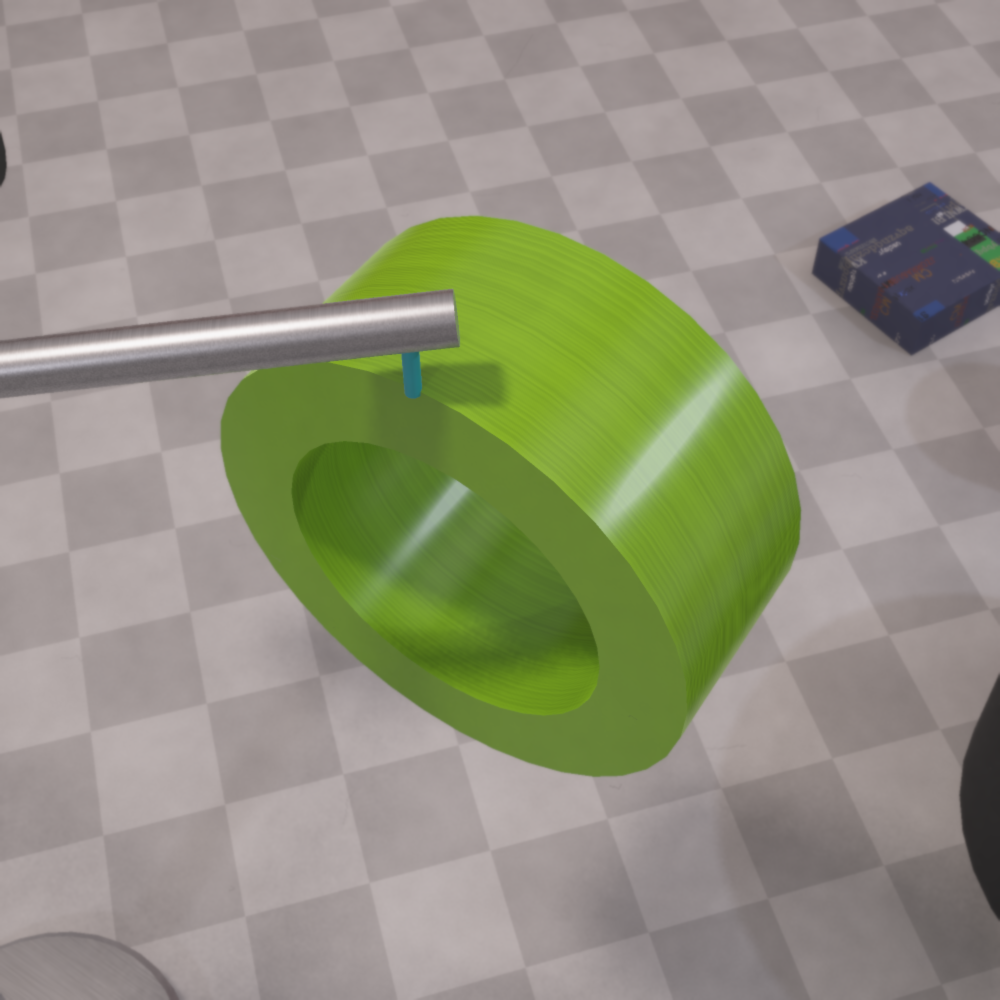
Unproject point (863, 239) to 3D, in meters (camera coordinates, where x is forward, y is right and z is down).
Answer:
(0.784, 0.200, -0.143)

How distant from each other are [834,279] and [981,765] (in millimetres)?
317

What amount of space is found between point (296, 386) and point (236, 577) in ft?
1.384

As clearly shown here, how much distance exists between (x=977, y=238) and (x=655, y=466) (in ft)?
1.958

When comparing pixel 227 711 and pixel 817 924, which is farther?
pixel 227 711

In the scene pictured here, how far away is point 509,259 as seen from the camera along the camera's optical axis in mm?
269

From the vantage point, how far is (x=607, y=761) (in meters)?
0.301

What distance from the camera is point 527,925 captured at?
0.571 m

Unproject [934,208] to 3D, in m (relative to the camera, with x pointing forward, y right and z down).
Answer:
(0.800, 0.244, -0.163)

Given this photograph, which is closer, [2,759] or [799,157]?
[2,759]

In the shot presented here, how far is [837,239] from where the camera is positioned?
2.573 feet

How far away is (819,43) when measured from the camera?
94.7 cm

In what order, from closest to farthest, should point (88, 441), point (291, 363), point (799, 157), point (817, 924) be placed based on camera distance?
point (291, 363)
point (817, 924)
point (88, 441)
point (799, 157)

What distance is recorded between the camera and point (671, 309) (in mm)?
266

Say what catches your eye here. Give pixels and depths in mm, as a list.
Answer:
- box (914, 267): 770 mm

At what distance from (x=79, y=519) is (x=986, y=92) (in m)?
0.621

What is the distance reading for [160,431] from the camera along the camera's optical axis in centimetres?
73.6

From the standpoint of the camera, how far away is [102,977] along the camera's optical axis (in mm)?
544
